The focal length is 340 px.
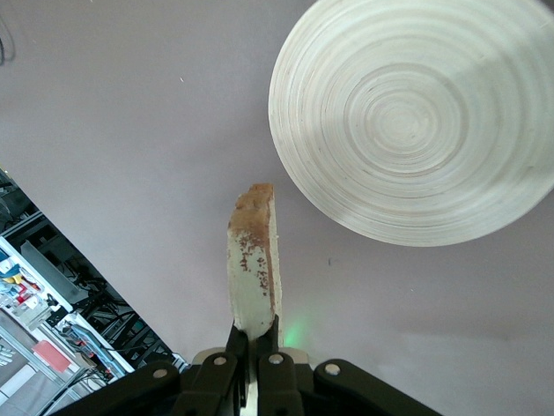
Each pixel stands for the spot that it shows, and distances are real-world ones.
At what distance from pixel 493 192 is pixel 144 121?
21.65 inches

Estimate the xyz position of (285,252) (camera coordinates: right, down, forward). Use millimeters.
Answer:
(16, 82, 629)

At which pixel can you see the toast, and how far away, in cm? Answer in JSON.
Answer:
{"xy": [253, 270], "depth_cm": 13.6}

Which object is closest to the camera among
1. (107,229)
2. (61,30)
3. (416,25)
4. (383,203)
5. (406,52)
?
(416,25)

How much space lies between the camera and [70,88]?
67.0 centimetres

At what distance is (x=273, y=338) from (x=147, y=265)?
0.946 metres

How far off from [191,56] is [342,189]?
280 mm

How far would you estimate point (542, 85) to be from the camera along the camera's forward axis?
28.2cm

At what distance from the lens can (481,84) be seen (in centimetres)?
31.0

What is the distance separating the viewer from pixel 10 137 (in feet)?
3.129

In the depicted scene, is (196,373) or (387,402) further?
(196,373)

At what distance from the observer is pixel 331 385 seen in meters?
0.103

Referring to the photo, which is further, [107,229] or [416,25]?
[107,229]

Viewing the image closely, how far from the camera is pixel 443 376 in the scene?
0.612 m

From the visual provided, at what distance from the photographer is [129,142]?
2.214 ft

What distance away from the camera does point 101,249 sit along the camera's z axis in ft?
3.636

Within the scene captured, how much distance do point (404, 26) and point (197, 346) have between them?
1.170 meters

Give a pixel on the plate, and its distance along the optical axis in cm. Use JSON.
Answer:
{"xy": [417, 119], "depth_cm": 36.1}

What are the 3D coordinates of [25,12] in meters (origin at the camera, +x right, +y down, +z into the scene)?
(-0.449, -0.348, 0.606)
